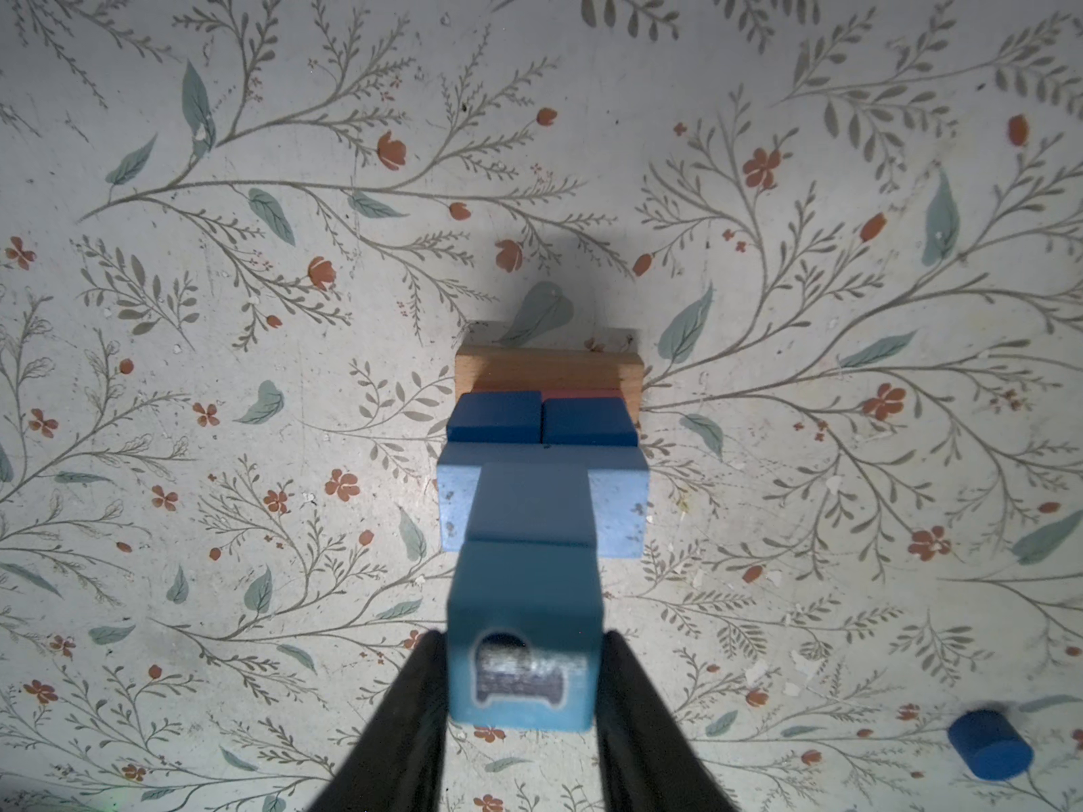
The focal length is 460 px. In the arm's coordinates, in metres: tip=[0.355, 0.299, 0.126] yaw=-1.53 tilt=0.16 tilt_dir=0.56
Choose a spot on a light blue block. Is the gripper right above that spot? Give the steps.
Light blue block: at (526, 590)
Going straight down, the gripper lands at: (518, 656)
Offset right in the image ≈ 0.002 m
Offset up in the image ≈ 0.018 m
Image right, in the arm's axes = (cos(yaw), sin(yaw)) = (cos(-1.53), sin(-1.53)) = (0.041, -0.999)
Image up, in the arm's axes = (-sin(yaw), cos(yaw)) = (0.999, 0.041)
Move = offset right × image right + offset up × image up = 0.002 × (0.041, -0.999) + 0.018 × (0.999, 0.041) = (0.018, -0.001) m
Target = tip + move = (0.355, 0.299) + (0.018, -0.001) = (0.373, 0.298) m
Distance to move = √(0.018² + (-0.001)²) = 0.018 m
Lined up (within 0.02 m)? 0.018 < 0.02, so yes
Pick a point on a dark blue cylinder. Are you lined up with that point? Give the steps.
Dark blue cylinder: at (987, 739)
Going straight down, the gripper lands at: (518, 656)
Offset right in the image ≈ 0.234 m
Offset up in the image ≈ -0.157 m
Image right, in the arm's axes = (cos(yaw), sin(yaw)) = (cos(-1.53), sin(-1.53)) = (0.041, -0.999)
Image up, in the arm's axes = (-sin(yaw), cos(yaw)) = (0.999, 0.041)
Move = offset right × image right + offset up × image up = 0.234 × (0.041, -0.999) + (-0.157) × (0.999, 0.041) = (-0.147, -0.240) m
Target = tip + move = (0.355, 0.299) + (-0.147, -0.240) = (0.208, 0.059) m
Distance to move = √((-0.147)² + (-0.240)²) = 0.281 m
Lined up (within 0.02 m)? 0.281 ≥ 0.02, so no
